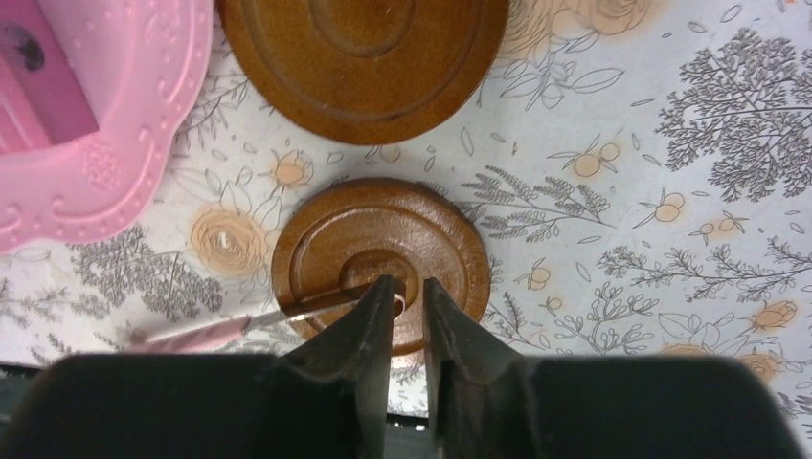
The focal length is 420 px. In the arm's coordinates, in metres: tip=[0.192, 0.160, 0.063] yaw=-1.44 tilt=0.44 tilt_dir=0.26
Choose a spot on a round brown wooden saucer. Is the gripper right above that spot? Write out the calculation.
Round brown wooden saucer: pixel (376, 227)
Going straight down, the gripper lands at: (415, 227)
Gap right in the image ~ -0.018 m
Gap up in the image ~ -0.001 m
Image right, in the arm's axes = (cos(yaw), sin(yaw)) = (cos(-1.44), sin(-1.44)) = (0.130, -0.991)
Image up, in the arm's axes = (-sin(yaw), cos(yaw)) = (0.991, 0.130)
Move = gap right * image right + gap up * image up = -0.018 * (0.130, -0.991) + (-0.001) * (0.991, 0.130) = (-0.003, 0.018) m
Target = tip + move = (0.192, 0.160) + (-0.003, 0.018) = (0.189, 0.178) m
Distance to move = sqrt((-0.003)**2 + 0.018**2) = 0.018 m
Lined up (within 0.02 m)? 0.018 < 0.02, so yes
